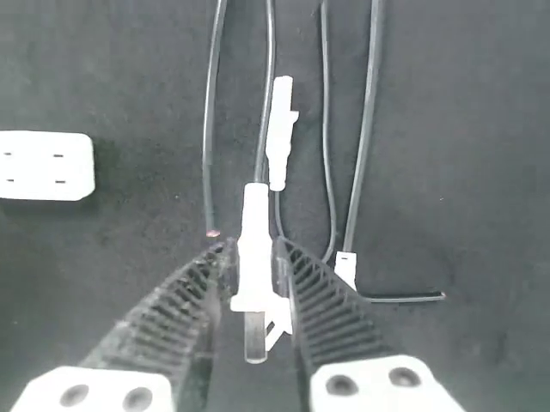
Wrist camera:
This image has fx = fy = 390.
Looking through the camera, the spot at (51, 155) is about 0.18 m away.
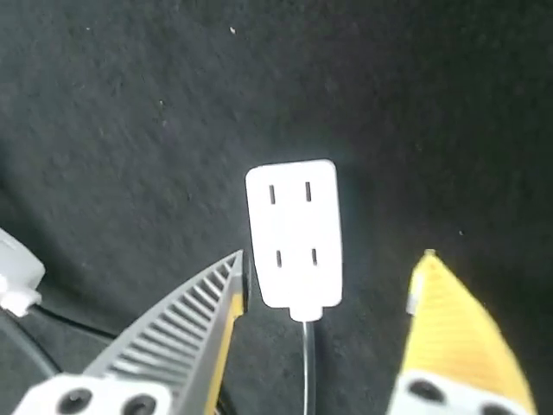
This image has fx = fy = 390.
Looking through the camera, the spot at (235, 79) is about 0.15 m away.
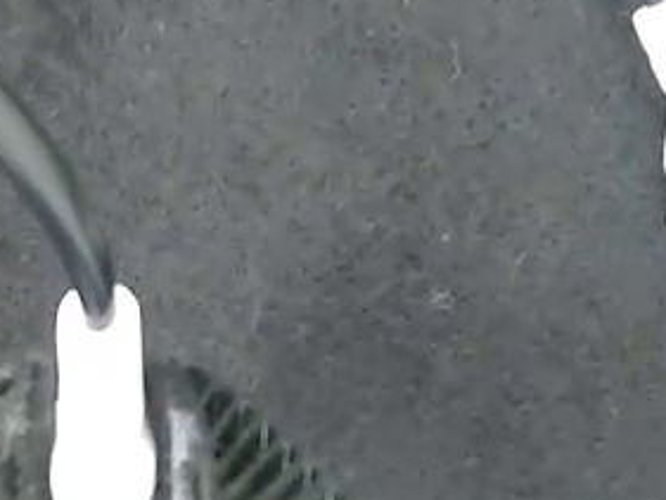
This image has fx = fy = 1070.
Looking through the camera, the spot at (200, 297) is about 0.17 m away.
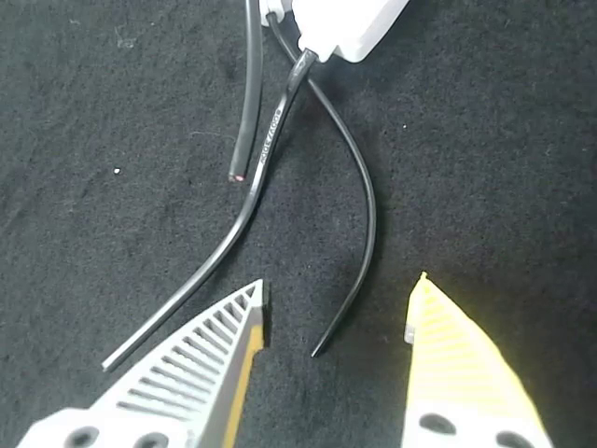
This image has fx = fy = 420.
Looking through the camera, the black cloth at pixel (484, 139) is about 0.14 m away.
